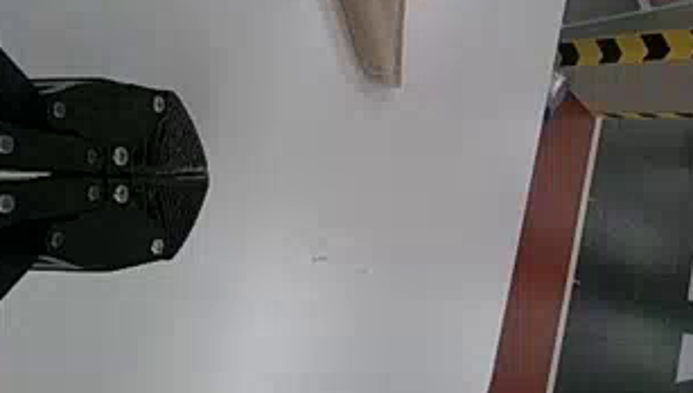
Input: Judge whether point [269, 233] lies more than 0.8m away from the camera. Return JSON.
Output: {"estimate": false}
Input: Next: point [481, 150] or point [554, 303], which is closer to the camera? Return JSON.
Output: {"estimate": "point [481, 150]"}
Input: How distant is point [594, 163] from point [687, 152] (meters)? Return JSON.
Output: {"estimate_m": 2.7}
Input: Give me the depth of point [594, 163]. Answer in meters. Return JSON.
Output: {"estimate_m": 3.1}
Input: how much further is point [680, 129] than point [450, 170] from the cam
Answer in meters. Return JSON.
Output: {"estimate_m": 4.1}
